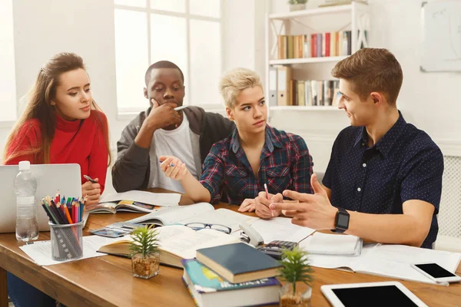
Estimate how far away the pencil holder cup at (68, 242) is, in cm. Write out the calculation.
Endpoints: (65, 224), (65, 261)
Actual span ~ 9.6 cm
Span in the image = 261 - 224 = 37 px
Focal length ~ 490 px
Depth = focal length * actual span / span in the image = 490 * 9.6 / 37 = 127.1 cm
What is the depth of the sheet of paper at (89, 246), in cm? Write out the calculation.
Endpoints: (21, 250), (115, 239)
Actual span ~ 26.9 cm
Span in the image = sqrt((115 - 21)**2 + (250 - 239)**2) = 95 px
Depth = focal length * actual span / span in the image = 490 * 26.9 / 95 = 138.7 cm
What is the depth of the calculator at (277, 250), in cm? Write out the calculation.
Endpoints: (258, 248), (297, 243)
Actual span ~ 10.2 cm
Span in the image = sqrt((297 - 258)**2 + (248 - 243)**2) = 39 px
Depth = focal length * actual span / span in the image = 490 * 10.2 / 39 = 128.2 cm
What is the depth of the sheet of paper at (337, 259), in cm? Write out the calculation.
Endpoints: (300, 244), (370, 250)
Actual span ~ 17.9 cm
Span in the image = sqrt((370 - 300)**2 + (250 - 244)**2) = 70 px
Depth = focal length * actual span / span in the image = 490 * 17.9 / 70 = 125.3 cm
